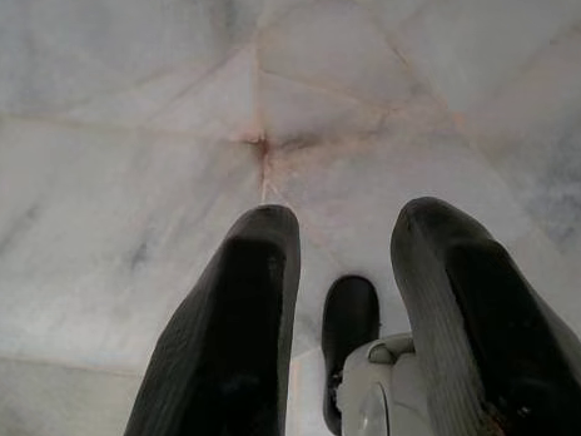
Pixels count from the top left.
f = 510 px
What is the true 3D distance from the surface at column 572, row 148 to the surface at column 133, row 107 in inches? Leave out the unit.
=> 23.1
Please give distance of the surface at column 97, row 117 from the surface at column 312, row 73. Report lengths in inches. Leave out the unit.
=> 11.7
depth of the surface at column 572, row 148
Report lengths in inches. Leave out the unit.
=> 25.3
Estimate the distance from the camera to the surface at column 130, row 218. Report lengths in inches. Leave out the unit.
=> 27.1
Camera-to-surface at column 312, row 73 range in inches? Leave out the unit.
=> 26.3
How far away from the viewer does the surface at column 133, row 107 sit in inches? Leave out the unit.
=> 27.1
